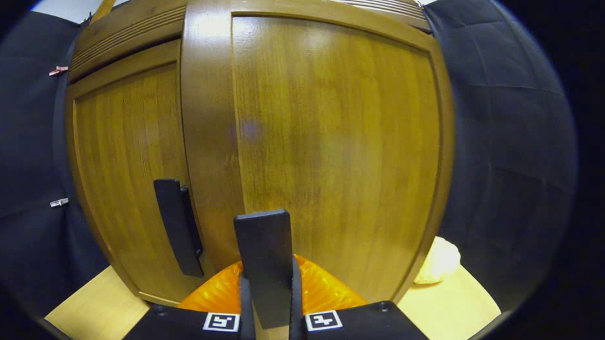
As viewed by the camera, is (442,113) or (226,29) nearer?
(226,29)

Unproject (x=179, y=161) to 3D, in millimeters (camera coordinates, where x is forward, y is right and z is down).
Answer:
(123, -83, -6)

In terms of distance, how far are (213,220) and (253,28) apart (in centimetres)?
13.7

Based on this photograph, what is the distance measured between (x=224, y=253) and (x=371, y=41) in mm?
190

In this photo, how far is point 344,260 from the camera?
15.4cm

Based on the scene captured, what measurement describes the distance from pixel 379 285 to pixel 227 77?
0.244m

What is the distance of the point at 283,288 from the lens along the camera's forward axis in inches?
4.09

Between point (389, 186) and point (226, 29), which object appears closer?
point (226, 29)

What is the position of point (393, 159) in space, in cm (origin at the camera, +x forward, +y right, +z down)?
(13.8, 6.5, -0.8)

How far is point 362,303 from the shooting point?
7.2 cm

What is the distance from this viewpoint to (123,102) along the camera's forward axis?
0.105 metres

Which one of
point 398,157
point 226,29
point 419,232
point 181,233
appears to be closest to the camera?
point 226,29

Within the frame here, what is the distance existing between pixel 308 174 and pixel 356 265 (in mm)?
106

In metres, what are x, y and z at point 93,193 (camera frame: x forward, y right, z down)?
(0.120, -0.196, 0.028)

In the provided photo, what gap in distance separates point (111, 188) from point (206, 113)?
127mm

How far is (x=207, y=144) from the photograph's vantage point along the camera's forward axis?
10.2cm

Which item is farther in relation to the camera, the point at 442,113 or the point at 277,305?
the point at 442,113

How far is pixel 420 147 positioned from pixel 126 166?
230 millimetres

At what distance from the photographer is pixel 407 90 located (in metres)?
0.127

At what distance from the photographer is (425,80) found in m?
0.129

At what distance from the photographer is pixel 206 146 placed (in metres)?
0.102

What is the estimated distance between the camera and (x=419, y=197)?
154 mm

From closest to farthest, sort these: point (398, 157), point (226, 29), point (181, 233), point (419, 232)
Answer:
1. point (226, 29)
2. point (181, 233)
3. point (398, 157)
4. point (419, 232)
